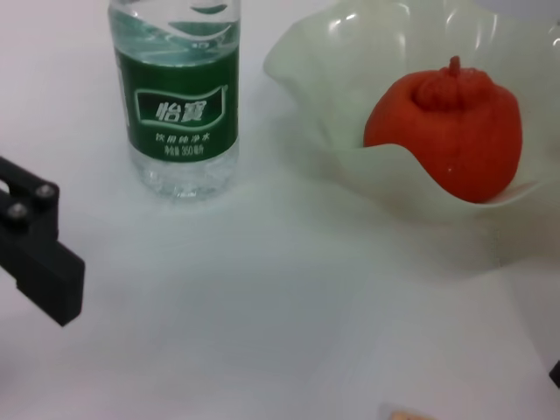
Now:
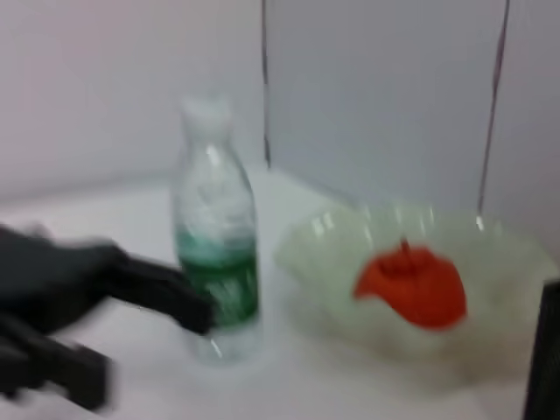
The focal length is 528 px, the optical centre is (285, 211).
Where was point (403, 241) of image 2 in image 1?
[454, 59]
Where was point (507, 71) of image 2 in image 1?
out of view
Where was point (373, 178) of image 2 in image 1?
out of view
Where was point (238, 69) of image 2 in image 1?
out of view
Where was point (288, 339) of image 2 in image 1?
[273, 177]
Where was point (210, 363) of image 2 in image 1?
[166, 198]
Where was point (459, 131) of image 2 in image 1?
out of view
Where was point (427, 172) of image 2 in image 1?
out of view
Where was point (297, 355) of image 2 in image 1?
[283, 200]
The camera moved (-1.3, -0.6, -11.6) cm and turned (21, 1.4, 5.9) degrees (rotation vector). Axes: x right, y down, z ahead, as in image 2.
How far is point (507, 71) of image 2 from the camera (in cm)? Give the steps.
Match in image 1: out of view, so can't triangulate
Depth by eye ≈ 46.5 cm
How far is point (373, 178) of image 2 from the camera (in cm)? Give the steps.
Match in image 1: out of view, so can't triangulate
Depth by eye ≈ 64.6 cm
